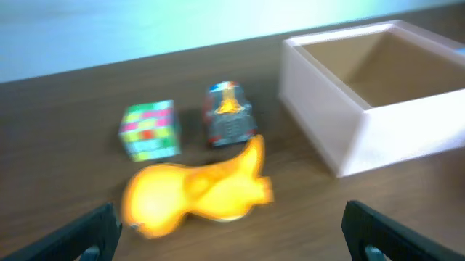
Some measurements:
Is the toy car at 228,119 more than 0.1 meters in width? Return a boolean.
False
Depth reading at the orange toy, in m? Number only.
0.22
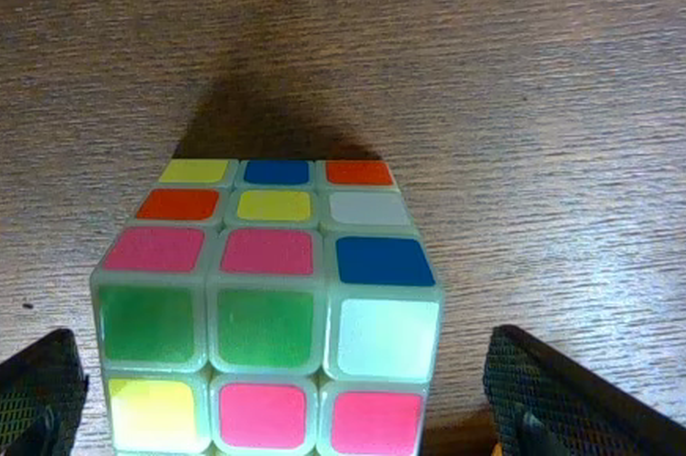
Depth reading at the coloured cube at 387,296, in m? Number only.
0.08
